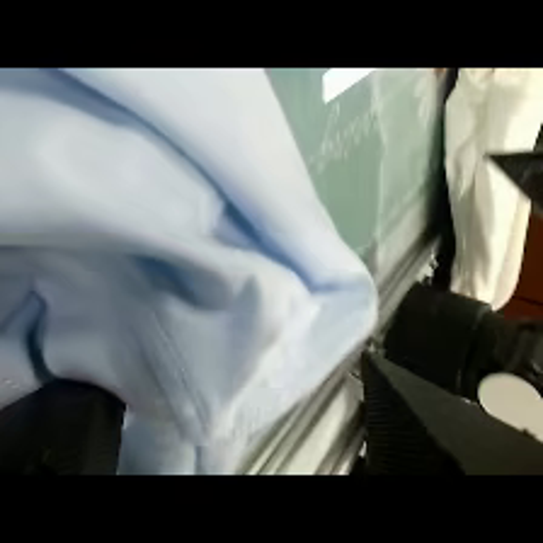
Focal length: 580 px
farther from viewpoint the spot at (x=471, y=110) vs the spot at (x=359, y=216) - The spot at (x=471, y=110).
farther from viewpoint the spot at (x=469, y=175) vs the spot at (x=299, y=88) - The spot at (x=469, y=175).
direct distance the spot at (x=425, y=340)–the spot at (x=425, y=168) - 15.8 cm.
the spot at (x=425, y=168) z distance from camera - 53.5 cm.
